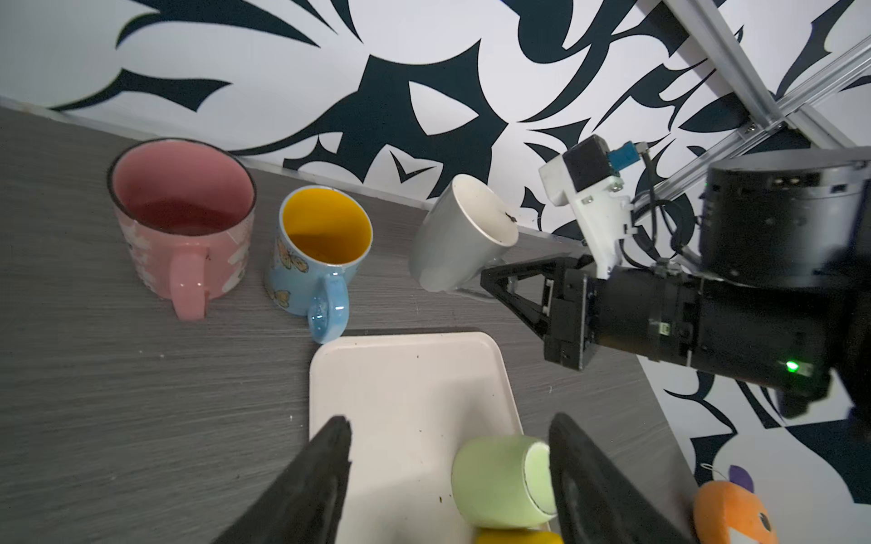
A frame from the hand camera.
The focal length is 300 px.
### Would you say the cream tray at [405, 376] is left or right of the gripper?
Left.

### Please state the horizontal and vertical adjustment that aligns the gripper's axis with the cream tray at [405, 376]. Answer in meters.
Left 0.047 m, down 0.197 m.

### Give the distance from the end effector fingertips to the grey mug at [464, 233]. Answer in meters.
0.174 m.

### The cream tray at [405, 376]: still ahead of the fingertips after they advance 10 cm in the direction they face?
Yes.

